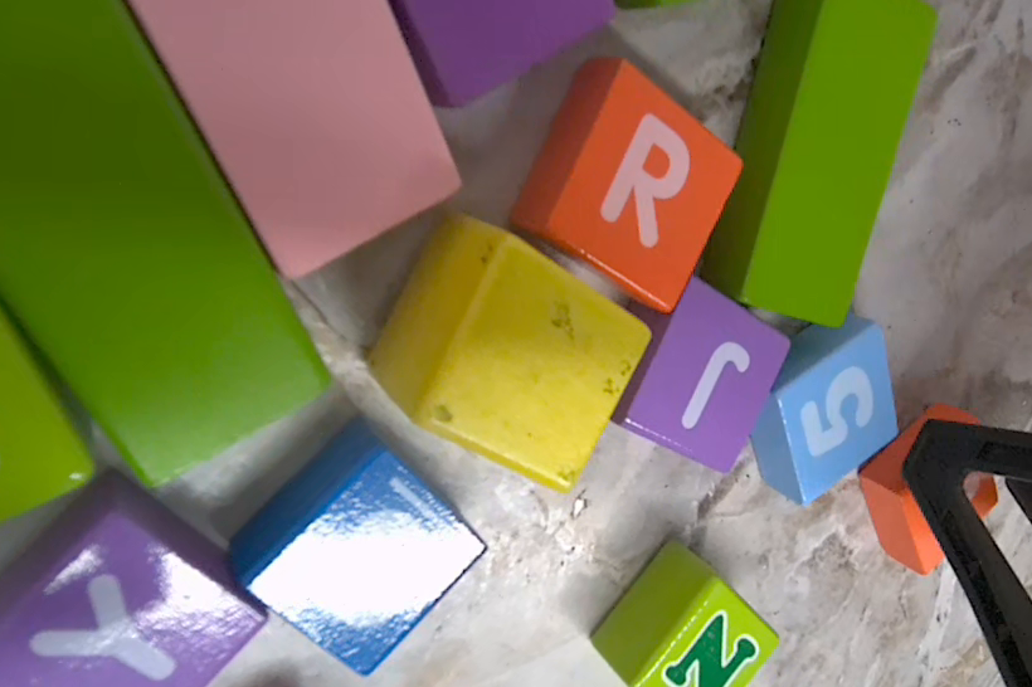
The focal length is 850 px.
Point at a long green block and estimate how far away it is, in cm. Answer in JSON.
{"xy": [845, 55], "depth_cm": 15.5}
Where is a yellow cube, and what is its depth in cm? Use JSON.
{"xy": [509, 355], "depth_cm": 12.3}
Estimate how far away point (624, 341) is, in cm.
13.3
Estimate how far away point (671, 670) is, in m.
0.176
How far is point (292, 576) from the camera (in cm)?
13.2
